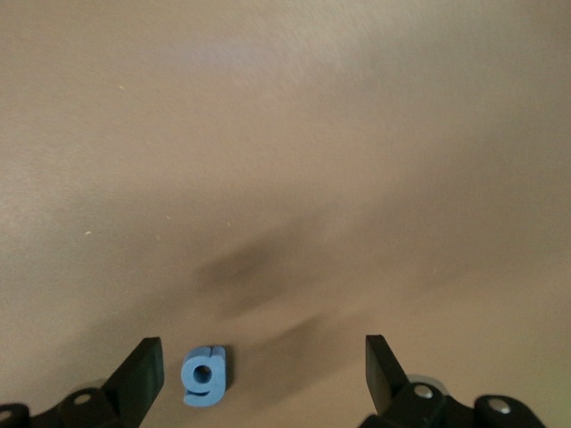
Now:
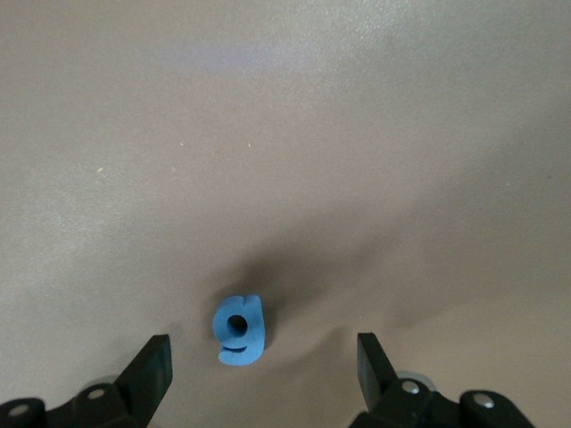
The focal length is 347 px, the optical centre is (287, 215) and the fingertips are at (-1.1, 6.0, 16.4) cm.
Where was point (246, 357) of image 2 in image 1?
[209, 399]
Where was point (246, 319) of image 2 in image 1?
[211, 368]
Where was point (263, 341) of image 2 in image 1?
[224, 387]
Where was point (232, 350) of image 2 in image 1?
[196, 394]
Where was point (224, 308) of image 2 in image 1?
[192, 359]
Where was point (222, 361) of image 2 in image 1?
[187, 403]
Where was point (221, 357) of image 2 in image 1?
[186, 399]
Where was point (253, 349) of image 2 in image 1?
[216, 393]
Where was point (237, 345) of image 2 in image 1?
[201, 390]
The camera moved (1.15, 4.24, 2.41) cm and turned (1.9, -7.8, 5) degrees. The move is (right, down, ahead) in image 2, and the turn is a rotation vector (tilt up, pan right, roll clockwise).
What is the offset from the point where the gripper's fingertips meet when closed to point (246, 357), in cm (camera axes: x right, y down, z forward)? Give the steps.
Match in image 1: (209, 399)
Lens distortion: small
With the camera's turn undone = (209, 399) rotated by (-1.9, 7.8, -5) degrees = (273, 415)
Disparity in y = 415 - 357 = 58 px
Pixels from centre = 415 - 215 = 200 px
Depth = (focal length * move down - pixels from centre * move ahead) / disparity = (347 * 4.24 - 200 * 2.41) / 58 = (1471.28 - 482) / 58 = 989.28 / 58 = 17.1 cm
Right of the camera = (x - centre x) * depth / focal length = (246 - 287) * 17.1 / 347 = -2.0 cm
Down from the camera = (y - centre y) * depth / focal length = (357 - 215) * 17.1 / 347 = 7.0 cm
From the fingertips = (right, down, depth) - fingertips = (-2.0, 7.0, 17.1) - (-1.1, 6.0, 16.4) = (-0.9, 1.0, 0.7) cm
Would the fingertips close on that exact spot? maybe
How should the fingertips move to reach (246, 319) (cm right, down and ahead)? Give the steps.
Match in image 1: (211, 368)
Lens distortion: small
With the camera's turn undone = (211, 368) rotated by (-1.9, 7.8, -5) degrees = (272, 383)
Disparity in y = 383 - 319 = 64 px
Pixels from centre = 383 - 215 = 168 px
Depth = (focal length * move down - pixels from centre * move ahead) / disparity = (347 * 4.24 - 168 * 2.41) / 64 = (1471.28 - 404.88) / 64 = 1066.4 / 64 = 16.7 cm
Right of the camera = (x - centre x) * depth / focal length = (246 - 287) * 16.7 / 347 = -2.0 cm
Down from the camera = (y - centre y) * depth / focal length = (319 - 215) * 16.7 / 347 = 5.0 cm
From the fingertips = (right, down, depth) - fingertips = (-2.0, 5.0, 16.7) - (-1.1, 6.0, 16.4) = (-0.9, -1.0, 0.3) cm
Would the fingertips close on that exact spot? yes
